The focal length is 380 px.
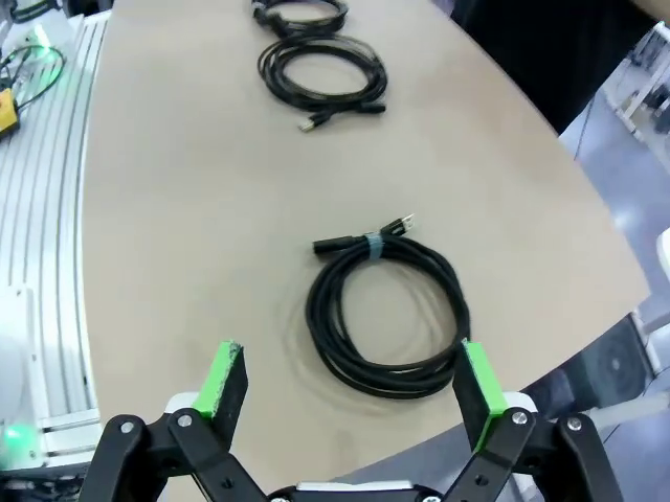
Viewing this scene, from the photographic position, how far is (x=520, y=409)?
91 millimetres

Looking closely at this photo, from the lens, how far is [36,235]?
435mm

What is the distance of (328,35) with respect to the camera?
466mm

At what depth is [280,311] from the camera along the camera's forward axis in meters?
0.292

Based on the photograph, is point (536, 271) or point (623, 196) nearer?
point (536, 271)

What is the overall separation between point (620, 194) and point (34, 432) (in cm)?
263.6

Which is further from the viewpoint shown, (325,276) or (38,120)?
(38,120)

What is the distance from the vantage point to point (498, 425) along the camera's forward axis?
8.6cm

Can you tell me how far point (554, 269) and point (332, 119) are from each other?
0.945 feet

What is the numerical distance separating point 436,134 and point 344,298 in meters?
0.234

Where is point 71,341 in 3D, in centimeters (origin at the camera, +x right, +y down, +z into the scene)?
(-32.7, 10.2, 38.2)

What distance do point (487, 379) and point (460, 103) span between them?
1.433 ft

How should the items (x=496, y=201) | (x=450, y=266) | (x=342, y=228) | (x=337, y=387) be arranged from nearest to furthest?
(x=337, y=387), (x=450, y=266), (x=342, y=228), (x=496, y=201)

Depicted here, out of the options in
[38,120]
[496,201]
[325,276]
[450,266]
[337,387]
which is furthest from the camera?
[38,120]

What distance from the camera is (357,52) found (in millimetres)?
460

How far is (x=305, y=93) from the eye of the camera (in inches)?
15.60

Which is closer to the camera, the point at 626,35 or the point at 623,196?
the point at 626,35

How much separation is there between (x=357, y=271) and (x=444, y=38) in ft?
1.527

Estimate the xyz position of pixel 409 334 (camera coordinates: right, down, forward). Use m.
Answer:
(0.059, 0.060, 0.298)

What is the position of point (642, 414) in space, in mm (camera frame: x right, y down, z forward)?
(626, 318, 546)

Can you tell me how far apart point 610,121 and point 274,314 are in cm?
308.3

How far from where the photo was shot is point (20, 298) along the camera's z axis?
37.5cm

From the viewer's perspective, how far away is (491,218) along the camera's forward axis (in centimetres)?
36.8
